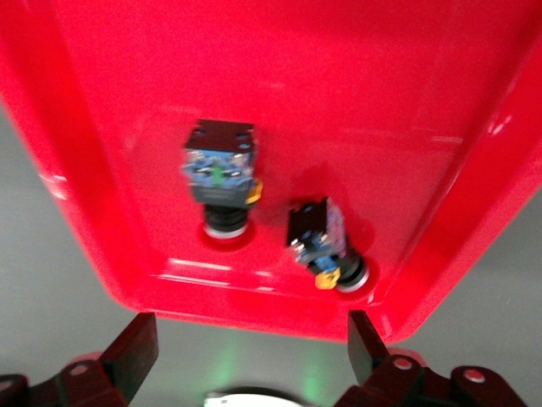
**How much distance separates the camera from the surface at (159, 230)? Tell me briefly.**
The surface at (159, 230) appears at a camera distance of 26.9 centimetres.

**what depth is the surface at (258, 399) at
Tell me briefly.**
The surface at (258, 399) is at a depth of 50.9 centimetres.

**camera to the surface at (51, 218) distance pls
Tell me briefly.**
Seen from the camera, the surface at (51, 218) lies at a depth of 27.4 centimetres.

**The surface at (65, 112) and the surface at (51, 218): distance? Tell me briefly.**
Straight-line distance, the surface at (65, 112) to the surface at (51, 218): 12.8 centimetres.

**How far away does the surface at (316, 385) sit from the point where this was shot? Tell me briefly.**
The surface at (316, 385) sits 47.9 centimetres from the camera.

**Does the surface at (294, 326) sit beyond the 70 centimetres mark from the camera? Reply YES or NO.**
NO.

